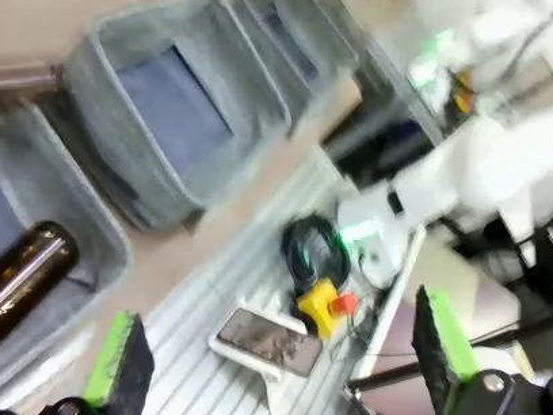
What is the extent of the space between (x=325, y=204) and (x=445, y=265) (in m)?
0.369

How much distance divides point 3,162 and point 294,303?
58.3 cm

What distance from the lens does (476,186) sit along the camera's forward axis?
32.89 inches

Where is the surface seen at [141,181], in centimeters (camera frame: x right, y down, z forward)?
(-13.5, -2.6, 48.0)

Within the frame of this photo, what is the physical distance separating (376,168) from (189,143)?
217.2 cm

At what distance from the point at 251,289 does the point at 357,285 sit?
29.5 cm

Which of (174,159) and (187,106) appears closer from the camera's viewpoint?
(174,159)

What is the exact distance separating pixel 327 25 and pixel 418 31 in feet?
5.578

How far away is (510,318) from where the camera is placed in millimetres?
1208

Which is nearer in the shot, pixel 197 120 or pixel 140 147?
pixel 140 147

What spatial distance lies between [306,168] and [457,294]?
1.592 ft

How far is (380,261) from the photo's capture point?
3.420ft

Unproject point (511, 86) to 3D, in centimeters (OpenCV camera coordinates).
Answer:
(129.6, -65.0, 242.9)

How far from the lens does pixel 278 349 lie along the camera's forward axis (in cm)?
69.8

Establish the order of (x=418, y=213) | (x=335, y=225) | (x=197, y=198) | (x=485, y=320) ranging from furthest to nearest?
(x=485, y=320) > (x=335, y=225) > (x=418, y=213) > (x=197, y=198)

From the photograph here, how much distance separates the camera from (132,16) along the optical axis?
0.484m

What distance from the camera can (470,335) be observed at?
3.558 feet

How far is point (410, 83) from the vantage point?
192.4 centimetres

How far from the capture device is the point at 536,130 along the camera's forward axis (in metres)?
0.775

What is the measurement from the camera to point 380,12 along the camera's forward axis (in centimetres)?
208.2

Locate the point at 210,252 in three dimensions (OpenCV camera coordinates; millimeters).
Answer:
(-80, 56, 597)

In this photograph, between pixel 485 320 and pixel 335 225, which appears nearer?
pixel 335 225

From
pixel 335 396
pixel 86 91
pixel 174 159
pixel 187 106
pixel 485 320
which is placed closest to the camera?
pixel 86 91
